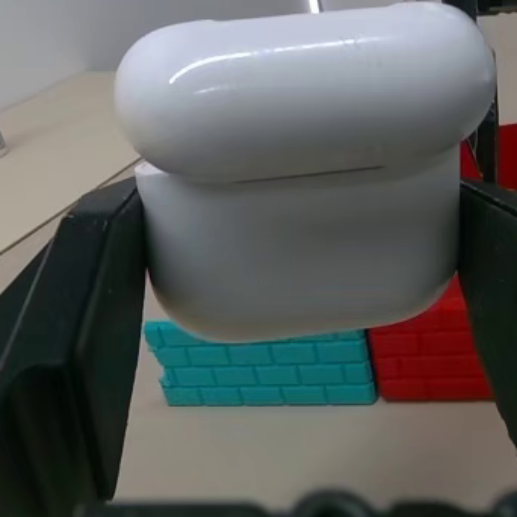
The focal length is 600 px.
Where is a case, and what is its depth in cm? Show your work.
Pixel: (303, 182)
Endpoints: (138, 189), (457, 160)
Span in the image = √((457 - 138)² + (189 - 160)²) = 320 px
Physical span ≈ 4.7 cm
Depth = focal length × physical span / span in the image = 600 × 4.7 / 320 = 8.8 cm
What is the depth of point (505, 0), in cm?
20.3
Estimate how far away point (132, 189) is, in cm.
9.1
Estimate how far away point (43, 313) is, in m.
0.07
